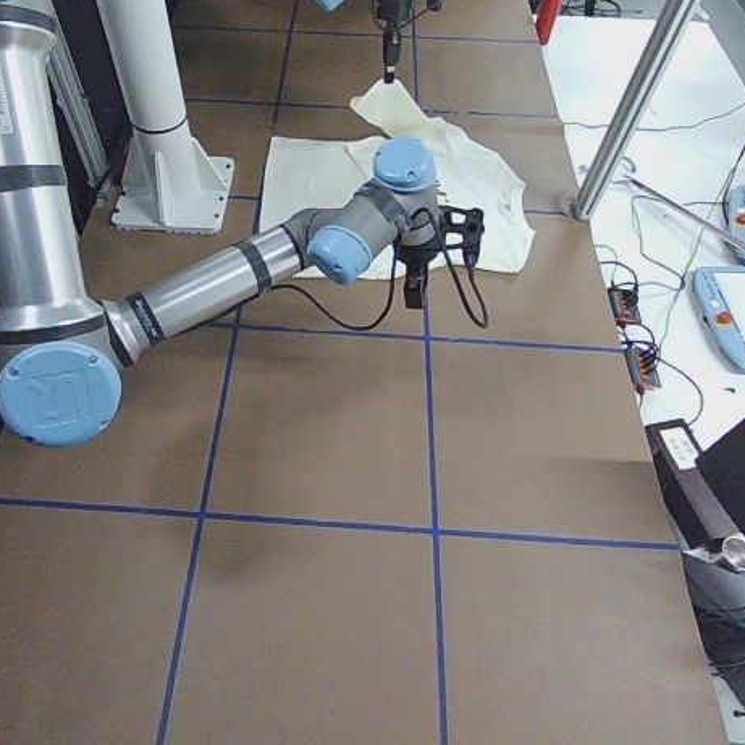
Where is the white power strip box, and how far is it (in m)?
(677, 441), 1.139 m
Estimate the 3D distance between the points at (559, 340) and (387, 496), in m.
0.509
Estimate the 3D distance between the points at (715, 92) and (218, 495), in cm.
202.9
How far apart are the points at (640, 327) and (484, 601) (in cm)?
78.1
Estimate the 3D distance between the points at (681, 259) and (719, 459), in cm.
71.4
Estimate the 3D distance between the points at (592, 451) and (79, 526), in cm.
91.2
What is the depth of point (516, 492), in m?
1.044
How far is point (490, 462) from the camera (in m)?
1.074
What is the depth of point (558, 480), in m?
1.059
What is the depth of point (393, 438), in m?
1.104
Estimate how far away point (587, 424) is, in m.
1.120
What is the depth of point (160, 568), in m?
0.970
